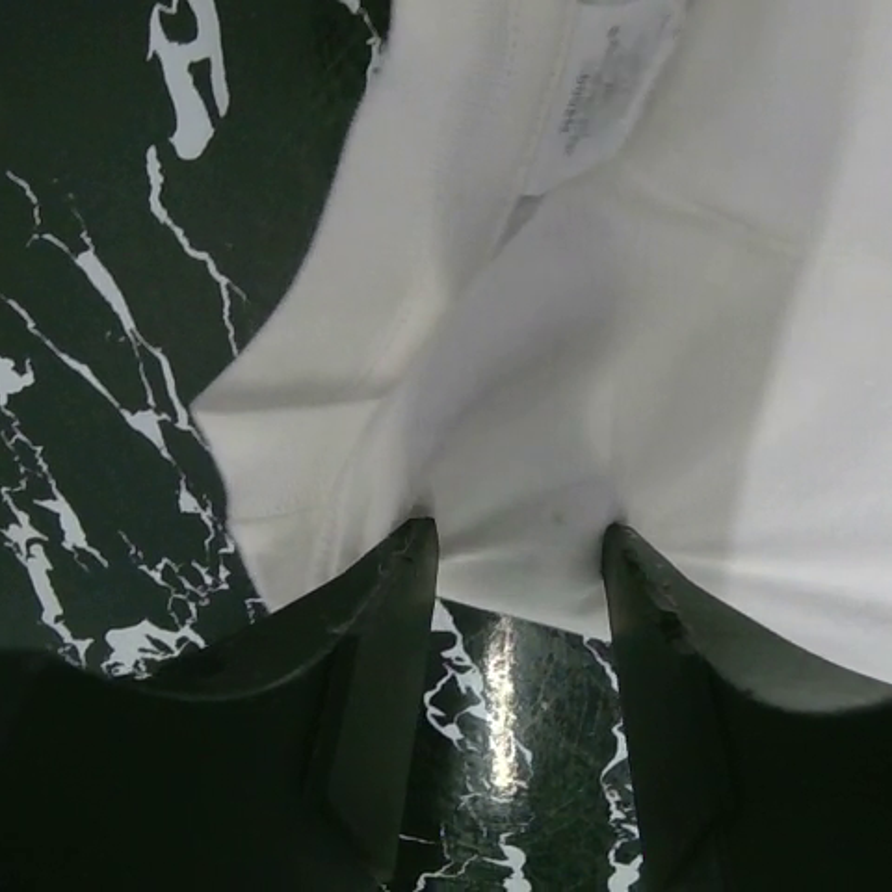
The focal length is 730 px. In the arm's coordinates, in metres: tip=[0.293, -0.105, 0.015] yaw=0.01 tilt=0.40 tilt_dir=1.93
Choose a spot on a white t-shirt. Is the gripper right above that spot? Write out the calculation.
White t-shirt: at (803, 339)
Going straight down, the gripper lands at: (523, 526)
Offset right in the image ≈ 0.049 m
Offset up in the image ≈ 0.047 m
Image right, in the arm's axes = (cos(yaw), sin(yaw)) = (cos(0.01), sin(0.01)) = (1.000, 0.010)
Image up, in the arm's axes = (-sin(yaw), cos(yaw)) = (-0.010, 1.000)
Move = offset right × image right + offset up × image up = 0.049 × (1.000, 0.010) + 0.047 × (-0.010, 1.000) = (0.049, 0.047) m
New position = tip + move = (0.293, -0.105) + (0.049, 0.047) = (0.342, -0.058) m
Distance to move = √(0.049² + 0.047²) = 0.068 m
Lined up (within 0.02 m)? 0.068 ≥ 0.02, so no
